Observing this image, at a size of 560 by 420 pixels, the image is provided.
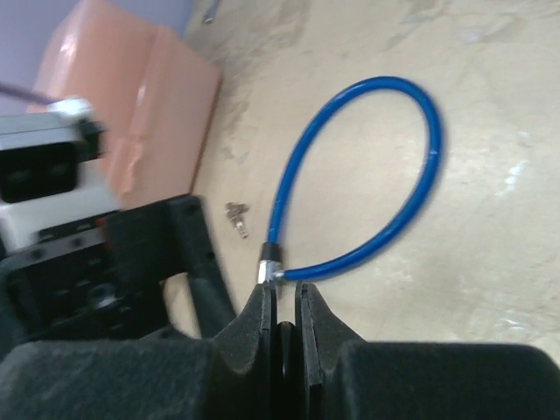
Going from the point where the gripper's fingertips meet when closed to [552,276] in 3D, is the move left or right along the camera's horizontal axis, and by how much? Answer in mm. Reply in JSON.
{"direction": "right", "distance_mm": 171}

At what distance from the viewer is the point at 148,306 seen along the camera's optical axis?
23.1 centimetres

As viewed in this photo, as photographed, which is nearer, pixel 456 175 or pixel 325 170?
pixel 456 175

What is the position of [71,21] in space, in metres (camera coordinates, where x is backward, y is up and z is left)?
(-0.495, 0.241, 0.267)

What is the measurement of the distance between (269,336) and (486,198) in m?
0.248

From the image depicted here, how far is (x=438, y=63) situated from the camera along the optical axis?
1.098 ft

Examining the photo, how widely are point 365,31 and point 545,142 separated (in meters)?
0.234

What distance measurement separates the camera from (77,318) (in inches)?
8.02

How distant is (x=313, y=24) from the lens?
0.483 m

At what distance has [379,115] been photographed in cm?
36.9

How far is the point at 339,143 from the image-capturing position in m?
0.400

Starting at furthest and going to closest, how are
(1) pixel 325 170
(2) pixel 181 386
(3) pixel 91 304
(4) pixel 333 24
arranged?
(4) pixel 333 24, (1) pixel 325 170, (3) pixel 91 304, (2) pixel 181 386

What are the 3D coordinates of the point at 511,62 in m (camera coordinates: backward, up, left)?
(-0.287, 0.114, -0.179)

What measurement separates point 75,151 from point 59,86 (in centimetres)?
34.2

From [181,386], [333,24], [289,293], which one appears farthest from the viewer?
[333,24]

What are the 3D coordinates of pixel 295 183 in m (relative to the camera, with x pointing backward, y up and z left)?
(-0.434, 0.030, -0.018)

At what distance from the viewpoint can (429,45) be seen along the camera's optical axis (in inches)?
13.64

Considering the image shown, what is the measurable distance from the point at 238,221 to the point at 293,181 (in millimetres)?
101

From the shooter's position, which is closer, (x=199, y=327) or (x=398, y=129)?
(x=199, y=327)

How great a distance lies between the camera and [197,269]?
22.9cm

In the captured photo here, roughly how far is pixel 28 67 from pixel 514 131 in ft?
2.427

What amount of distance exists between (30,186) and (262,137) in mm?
331

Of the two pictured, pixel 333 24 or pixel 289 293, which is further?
pixel 333 24

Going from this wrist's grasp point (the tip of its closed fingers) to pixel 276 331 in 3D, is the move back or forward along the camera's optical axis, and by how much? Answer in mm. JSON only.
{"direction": "back", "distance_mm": 57}

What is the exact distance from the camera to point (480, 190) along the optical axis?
280 mm

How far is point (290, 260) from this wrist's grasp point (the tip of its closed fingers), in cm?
26.2

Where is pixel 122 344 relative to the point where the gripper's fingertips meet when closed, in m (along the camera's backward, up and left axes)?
(0.112, 0.016, 0.018)
